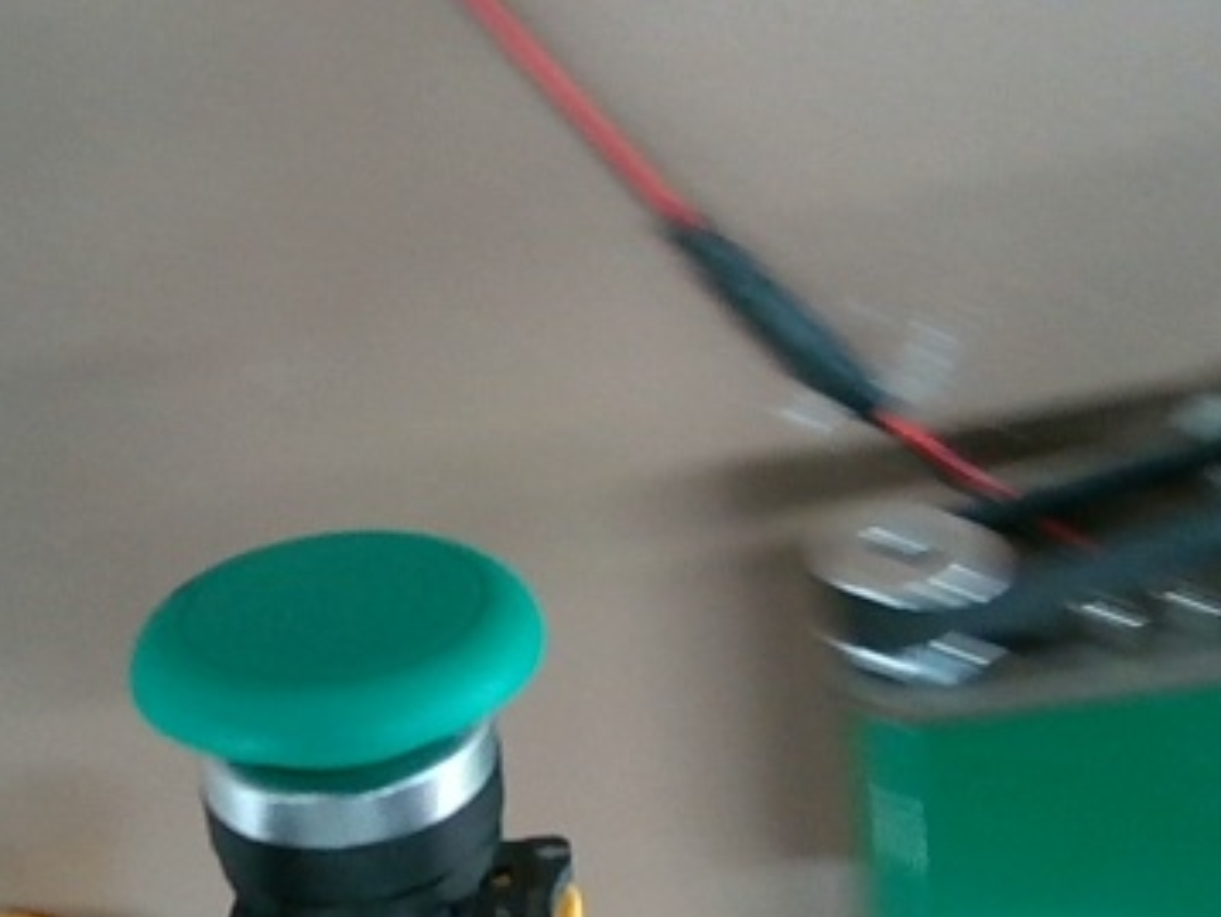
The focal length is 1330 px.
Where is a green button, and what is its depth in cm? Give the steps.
Pixel: (364, 644)
Endpoints: (135, 650), (538, 650)
Size in pixels = 538 - 135 = 403 px
True size ≈ 3.8 cm
Depth = focal length * true size / size in pixels = 1330 * 3.8 / 403 = 12.5 cm
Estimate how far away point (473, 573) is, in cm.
13.3
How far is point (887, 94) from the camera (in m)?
0.24
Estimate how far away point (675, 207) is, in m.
0.25
